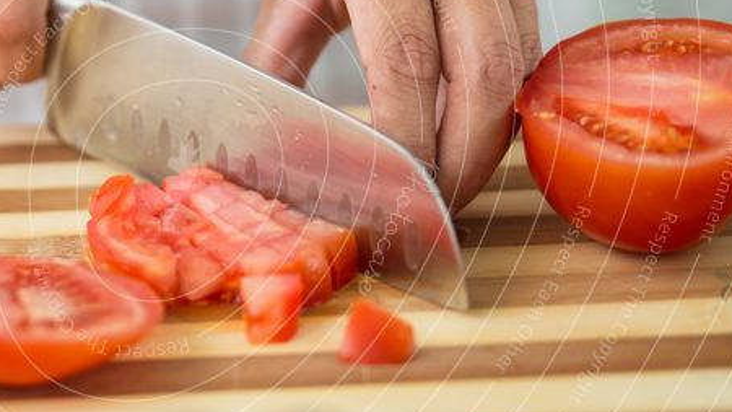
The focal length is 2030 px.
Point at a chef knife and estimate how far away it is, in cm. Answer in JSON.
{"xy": [243, 135], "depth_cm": 65.2}
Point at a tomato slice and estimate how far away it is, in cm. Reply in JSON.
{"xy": [17, 313], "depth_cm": 61.0}
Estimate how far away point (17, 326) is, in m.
0.603
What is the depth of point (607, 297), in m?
0.631
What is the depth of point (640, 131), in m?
0.636
